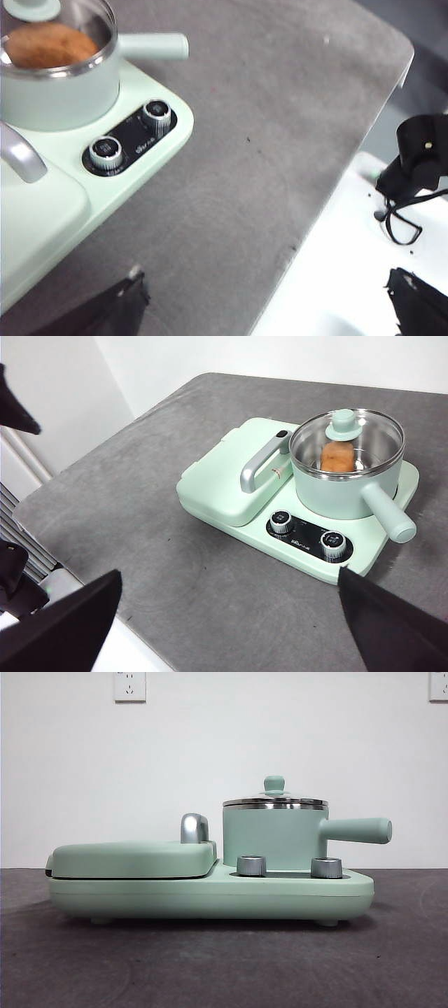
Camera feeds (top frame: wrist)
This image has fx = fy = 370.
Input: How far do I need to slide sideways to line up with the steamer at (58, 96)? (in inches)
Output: left 8.5 in
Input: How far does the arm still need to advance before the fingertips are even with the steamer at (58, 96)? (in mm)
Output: 287 mm
